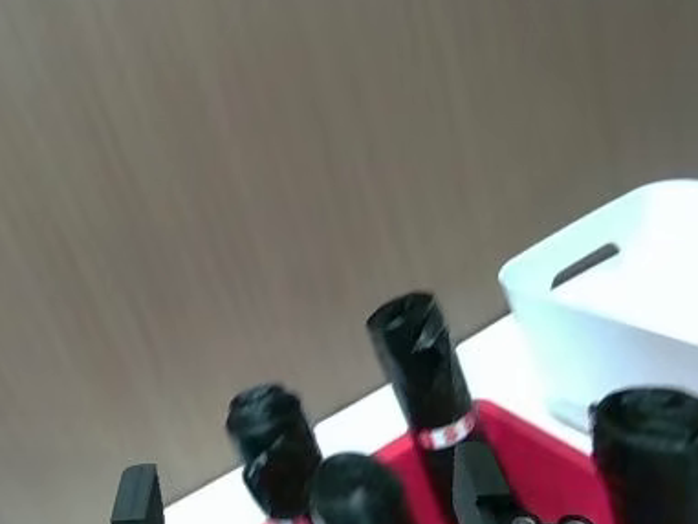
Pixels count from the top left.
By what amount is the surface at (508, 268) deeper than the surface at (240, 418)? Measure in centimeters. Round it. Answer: about 17 centimetres
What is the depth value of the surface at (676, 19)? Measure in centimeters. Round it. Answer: about 73 centimetres
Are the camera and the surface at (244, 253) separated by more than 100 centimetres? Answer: no
